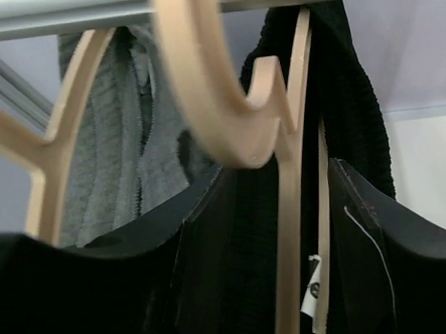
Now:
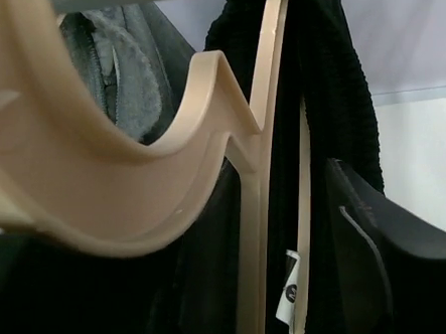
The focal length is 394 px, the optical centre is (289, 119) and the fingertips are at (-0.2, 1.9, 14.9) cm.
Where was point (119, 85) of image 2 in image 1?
[154, 93]
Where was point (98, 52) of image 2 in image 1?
[135, 66]
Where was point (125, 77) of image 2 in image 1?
[161, 87]
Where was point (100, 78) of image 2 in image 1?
[137, 88]
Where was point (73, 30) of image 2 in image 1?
[115, 46]
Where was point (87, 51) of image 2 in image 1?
[125, 65]
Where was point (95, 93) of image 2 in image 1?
[132, 100]
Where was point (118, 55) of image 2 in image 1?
[154, 68]
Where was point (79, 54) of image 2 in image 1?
[119, 67]
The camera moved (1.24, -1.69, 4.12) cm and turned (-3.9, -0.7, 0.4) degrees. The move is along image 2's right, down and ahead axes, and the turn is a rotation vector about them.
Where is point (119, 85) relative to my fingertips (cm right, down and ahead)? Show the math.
Match in image 1: (154, 93)
Lens distortion: small
With the camera's turn undone = (154, 93) rotated by (3.9, 0.7, -0.4) degrees = (158, 67)
Parallax in x = 158 − 119 = 39 px
Pixels from centre = 158 − 289 = -131 px
Depth = (focal length × move right − pixels from centre × move ahead) / parallax = (394 × 1.24 − (-131) × 4.12) / 39 = (488.56 − (-539.72)) / 39 = 1028.28 / 39 = 26.4 cm
Right of the camera = (x − centre x) × depth / focal length = (119 − 289) × 26.4 / 394 = -11.4 cm
Down from the camera = (y − centre y) × depth / focal length = (85 − 119) × 26.4 / 394 = -2.3 cm
Offset = (right, down, depth) − fingertips = (-11.4, -2.3, 26.4) − (-0.2, 1.9, 14.9) = (-11.2, -4.2, 11.5) cm
Between the fingers? no
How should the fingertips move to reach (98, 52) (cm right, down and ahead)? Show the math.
Match in image 1: (135, 66)
Lens distortion: small
With the camera's turn undone = (135, 66) rotated by (3.9, 0.7, -0.4) degrees = (138, 40)
Parallax in x = 138 − 98 = 40 px
Pixels from centre = 138 − 289 = -151 px
Depth = (focal length × move right − pixels from centre × move ahead) / parallax = (394 × 1.24 − (-151) × 4.12) / 40 = (488.56 − (-622.12)) / 40 = 1110.68 / 40 = 27.8 cm
Right of the camera = (x − centre x) × depth / focal length = (98 − 289) × 27.8 / 394 = -13.5 cm
Down from the camera = (y − centre y) × depth / focal length = (52 − 119) × 27.8 / 394 = -4.7 cm
Offset = (right, down, depth) − fingertips = (-13.5, -4.7, 27.8) − (-0.2, 1.9, 14.9) = (-13.3, -6.6, 12.9) cm
Between the fingers? no
